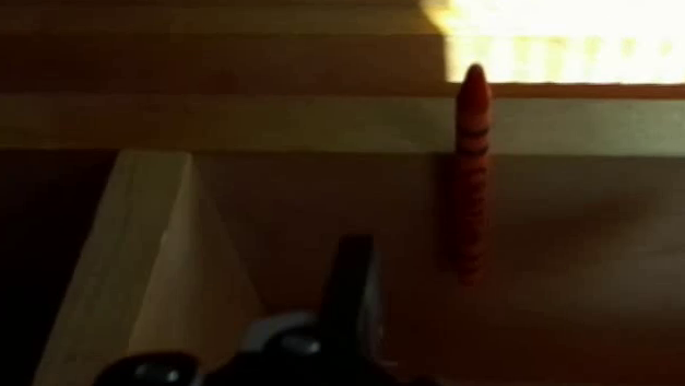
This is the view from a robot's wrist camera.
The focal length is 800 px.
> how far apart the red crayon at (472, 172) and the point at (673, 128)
The red crayon at (472, 172) and the point at (673, 128) sit about 0.048 metres from each other.
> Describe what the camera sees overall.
The view is dim, with a crayon near a wooden divider or frame and a patch of bright light in the upper right. Dark gripper parts reach in from the bottom edge, and much of the rest is in shadow.
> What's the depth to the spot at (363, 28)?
The camera sees the spot at (363, 28) at a depth of 0.359 metres.
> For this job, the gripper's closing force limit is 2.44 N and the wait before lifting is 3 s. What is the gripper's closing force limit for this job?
The gripper's closing force limit is 2.44 N.
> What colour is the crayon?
Red, with dark bands
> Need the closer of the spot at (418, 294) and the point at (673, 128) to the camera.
In the comparison between the spot at (418, 294) and the point at (673, 128), the closer to the camera is the point at (673, 128).
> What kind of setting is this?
It looks like a dimly lit wooden compartment or frame with wooden edges.
